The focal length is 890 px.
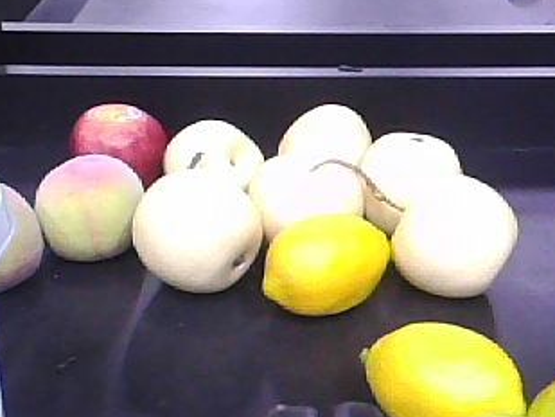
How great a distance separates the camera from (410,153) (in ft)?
2.143

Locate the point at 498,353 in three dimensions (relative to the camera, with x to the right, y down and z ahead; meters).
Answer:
(0.116, 0.076, 0.458)

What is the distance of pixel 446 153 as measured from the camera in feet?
2.170

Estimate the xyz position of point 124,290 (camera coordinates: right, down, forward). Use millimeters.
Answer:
(-105, 57, 616)

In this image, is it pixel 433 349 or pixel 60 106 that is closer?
pixel 433 349

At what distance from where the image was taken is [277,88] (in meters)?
0.800

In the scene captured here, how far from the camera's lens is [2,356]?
1.810 feet

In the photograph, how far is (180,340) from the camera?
566 millimetres

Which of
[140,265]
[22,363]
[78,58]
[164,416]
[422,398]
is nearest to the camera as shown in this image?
[422,398]

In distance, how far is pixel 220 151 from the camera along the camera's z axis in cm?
66.7

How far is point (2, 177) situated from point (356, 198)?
32.9 centimetres

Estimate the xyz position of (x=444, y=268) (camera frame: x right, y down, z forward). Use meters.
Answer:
(0.108, 0.039, 0.569)

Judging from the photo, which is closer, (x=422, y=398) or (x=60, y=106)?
(x=422, y=398)

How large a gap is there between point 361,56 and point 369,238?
1.185 ft

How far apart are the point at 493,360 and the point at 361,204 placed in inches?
8.20

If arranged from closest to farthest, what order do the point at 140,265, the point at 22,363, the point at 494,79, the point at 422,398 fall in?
the point at 422,398
the point at 22,363
the point at 140,265
the point at 494,79

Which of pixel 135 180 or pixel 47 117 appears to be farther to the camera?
pixel 47 117

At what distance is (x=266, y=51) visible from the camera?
2.917 ft

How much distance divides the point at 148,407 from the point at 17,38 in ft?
1.630

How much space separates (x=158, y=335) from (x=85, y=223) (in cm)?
10.5

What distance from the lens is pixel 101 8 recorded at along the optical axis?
1.217m

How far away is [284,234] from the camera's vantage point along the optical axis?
22.77 inches

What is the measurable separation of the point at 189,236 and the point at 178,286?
0.043 meters
